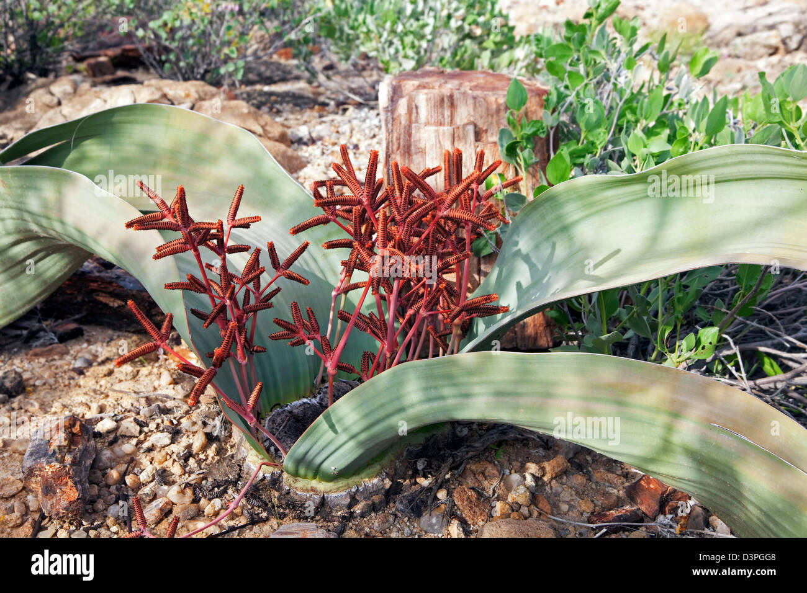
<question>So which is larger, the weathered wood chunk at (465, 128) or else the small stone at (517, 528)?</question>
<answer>The weathered wood chunk</answer>
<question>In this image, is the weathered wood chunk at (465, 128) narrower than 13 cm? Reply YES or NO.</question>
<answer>NO</answer>
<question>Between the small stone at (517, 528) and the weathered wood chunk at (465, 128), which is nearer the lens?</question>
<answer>The small stone</answer>
